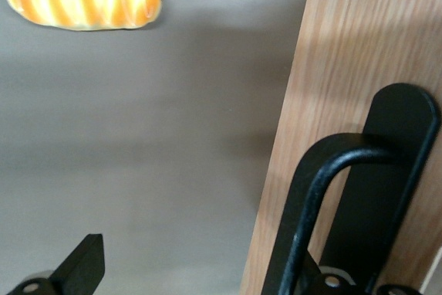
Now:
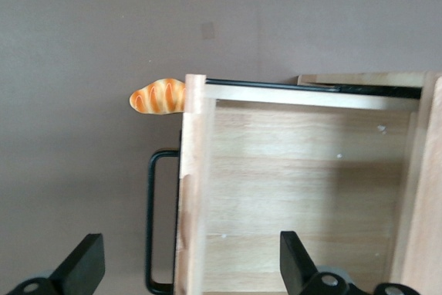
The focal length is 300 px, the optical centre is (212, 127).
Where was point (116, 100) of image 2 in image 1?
out of view
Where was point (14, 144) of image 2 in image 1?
out of view
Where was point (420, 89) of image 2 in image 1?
out of view
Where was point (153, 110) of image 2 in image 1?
[57, 20]
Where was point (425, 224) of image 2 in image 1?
out of view
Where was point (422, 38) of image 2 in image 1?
out of view
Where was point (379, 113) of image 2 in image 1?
out of view
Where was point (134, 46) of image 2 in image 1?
out of view
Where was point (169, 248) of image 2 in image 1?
hidden
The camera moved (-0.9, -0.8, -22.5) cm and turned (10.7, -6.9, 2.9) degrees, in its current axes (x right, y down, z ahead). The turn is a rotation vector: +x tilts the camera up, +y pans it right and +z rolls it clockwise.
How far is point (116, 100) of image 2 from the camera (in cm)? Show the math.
In image 1: out of view, so can't triangulate
Estimated depth ≈ 55.2 cm
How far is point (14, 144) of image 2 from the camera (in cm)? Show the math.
In image 1: out of view, so can't triangulate
Estimated depth ≈ 54.9 cm
